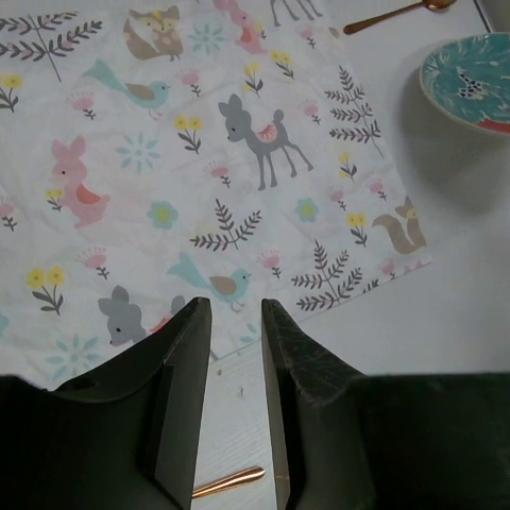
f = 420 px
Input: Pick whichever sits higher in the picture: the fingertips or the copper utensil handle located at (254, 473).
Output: The fingertips.
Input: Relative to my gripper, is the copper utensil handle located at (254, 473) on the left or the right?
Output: Right.
